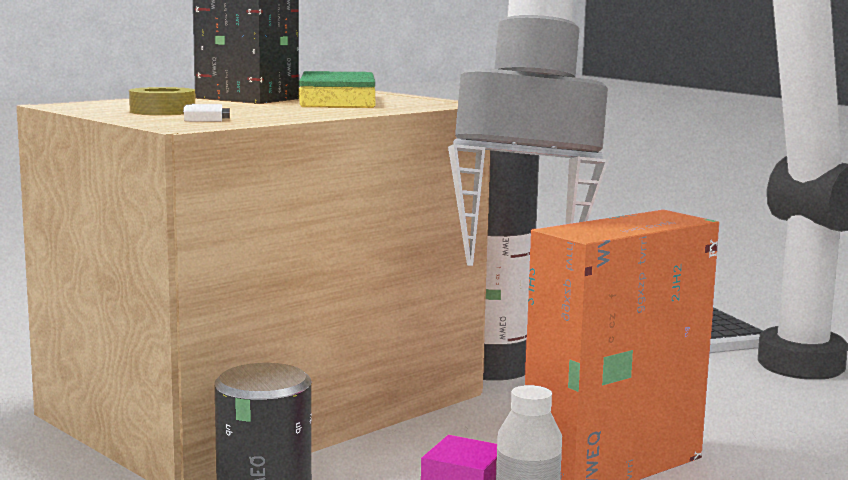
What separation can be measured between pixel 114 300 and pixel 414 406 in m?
0.309

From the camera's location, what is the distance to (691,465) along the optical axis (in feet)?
3.358

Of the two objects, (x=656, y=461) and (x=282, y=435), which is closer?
(x=282, y=435)

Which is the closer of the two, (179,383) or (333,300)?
(179,383)

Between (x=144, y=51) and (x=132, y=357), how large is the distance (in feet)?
10.656

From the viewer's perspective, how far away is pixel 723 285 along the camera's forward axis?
1634 mm

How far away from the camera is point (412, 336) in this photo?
1.101 metres

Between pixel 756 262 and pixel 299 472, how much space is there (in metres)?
1.072

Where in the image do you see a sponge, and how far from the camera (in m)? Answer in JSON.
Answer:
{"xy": [337, 89], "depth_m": 1.076}

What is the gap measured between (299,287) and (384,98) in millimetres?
264

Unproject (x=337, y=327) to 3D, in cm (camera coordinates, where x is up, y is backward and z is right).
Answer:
(-7.7, -103.2, -7.6)

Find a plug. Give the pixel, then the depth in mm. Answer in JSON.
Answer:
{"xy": [206, 113], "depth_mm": 955}

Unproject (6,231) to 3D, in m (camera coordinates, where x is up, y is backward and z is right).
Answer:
(0.014, -1.885, -0.672)

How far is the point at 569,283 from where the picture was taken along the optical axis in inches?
36.09

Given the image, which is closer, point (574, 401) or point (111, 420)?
point (574, 401)

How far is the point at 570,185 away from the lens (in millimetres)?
1008

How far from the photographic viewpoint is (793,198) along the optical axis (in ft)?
4.048

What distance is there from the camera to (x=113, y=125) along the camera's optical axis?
93.0 cm

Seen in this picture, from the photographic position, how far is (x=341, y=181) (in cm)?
100.6
